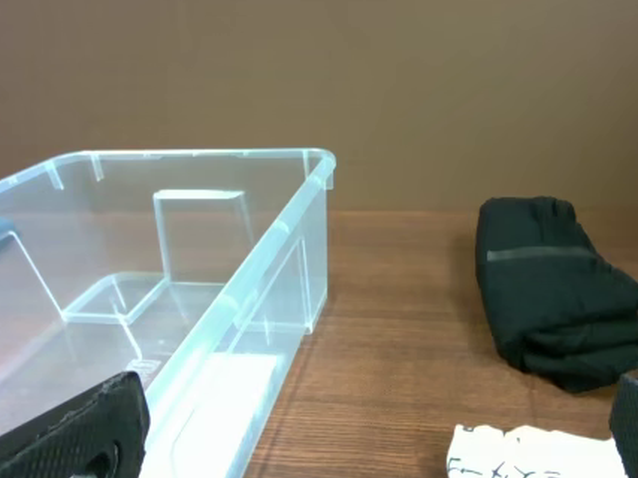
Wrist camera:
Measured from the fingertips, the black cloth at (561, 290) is 30 centimetres away.
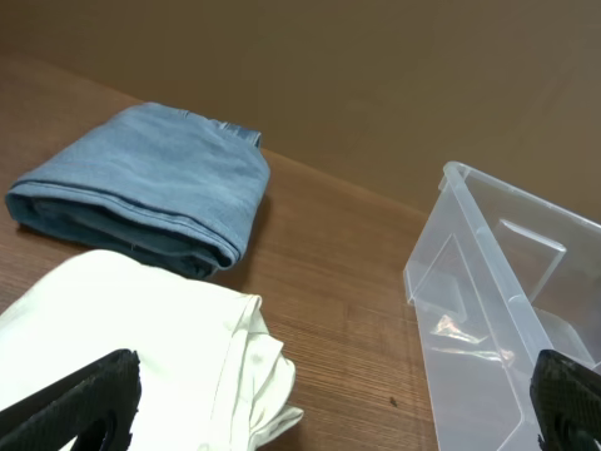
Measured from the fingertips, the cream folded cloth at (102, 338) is 15 centimetres away.
